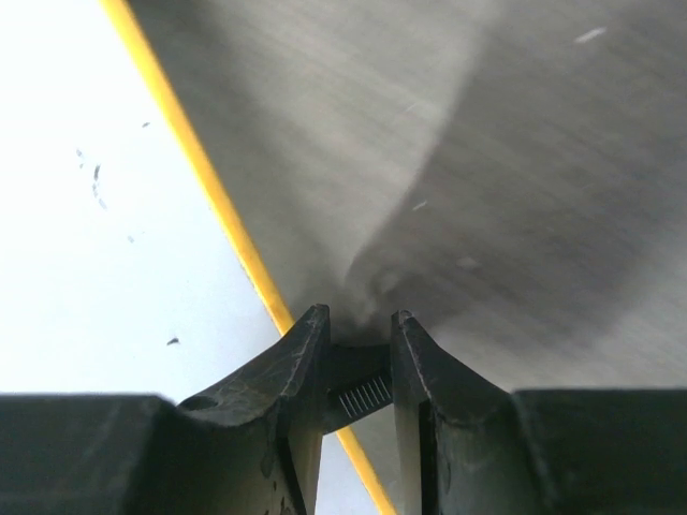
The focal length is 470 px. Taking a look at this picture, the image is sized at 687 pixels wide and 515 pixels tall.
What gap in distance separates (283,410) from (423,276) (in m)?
0.078

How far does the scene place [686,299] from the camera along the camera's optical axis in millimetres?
107

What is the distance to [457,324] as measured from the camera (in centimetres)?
14.4

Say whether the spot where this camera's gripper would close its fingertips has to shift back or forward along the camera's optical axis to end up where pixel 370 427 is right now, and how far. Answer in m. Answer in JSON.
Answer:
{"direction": "forward", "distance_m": 0.021}

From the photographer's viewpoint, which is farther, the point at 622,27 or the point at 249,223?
the point at 249,223

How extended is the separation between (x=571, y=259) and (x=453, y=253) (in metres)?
0.032

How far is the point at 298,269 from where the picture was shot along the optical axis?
16.1 centimetres

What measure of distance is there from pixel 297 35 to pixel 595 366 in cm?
12.3

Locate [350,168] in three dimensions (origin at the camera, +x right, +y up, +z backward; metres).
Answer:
(0.002, 0.026, -0.136)

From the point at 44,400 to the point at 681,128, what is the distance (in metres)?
0.115

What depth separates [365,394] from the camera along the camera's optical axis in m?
0.148

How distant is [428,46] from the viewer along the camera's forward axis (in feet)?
0.358

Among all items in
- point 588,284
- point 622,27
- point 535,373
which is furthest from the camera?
point 535,373

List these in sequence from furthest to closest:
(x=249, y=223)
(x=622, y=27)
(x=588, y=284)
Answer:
(x=249, y=223)
(x=588, y=284)
(x=622, y=27)

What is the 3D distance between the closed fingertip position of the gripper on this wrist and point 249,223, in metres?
0.051

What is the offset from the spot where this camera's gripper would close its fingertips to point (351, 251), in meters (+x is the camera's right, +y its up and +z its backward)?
(-0.002, 0.022, 0.000)

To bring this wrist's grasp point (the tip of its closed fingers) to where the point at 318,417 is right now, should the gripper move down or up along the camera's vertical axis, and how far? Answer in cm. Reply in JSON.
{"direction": "down", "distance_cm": 2.1}

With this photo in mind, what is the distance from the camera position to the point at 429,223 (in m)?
0.132

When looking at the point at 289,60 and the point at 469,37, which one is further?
the point at 289,60

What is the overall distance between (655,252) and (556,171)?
0.030m

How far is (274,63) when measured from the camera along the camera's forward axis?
0.131 m

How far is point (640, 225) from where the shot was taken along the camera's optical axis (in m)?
0.105

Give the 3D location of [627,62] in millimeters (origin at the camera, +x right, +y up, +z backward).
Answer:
(58, 40, -91)

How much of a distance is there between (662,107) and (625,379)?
2.92 inches

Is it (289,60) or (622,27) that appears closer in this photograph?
(622,27)

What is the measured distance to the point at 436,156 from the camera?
0.397 ft

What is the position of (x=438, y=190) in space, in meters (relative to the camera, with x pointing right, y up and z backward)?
(0.026, 0.018, -0.125)
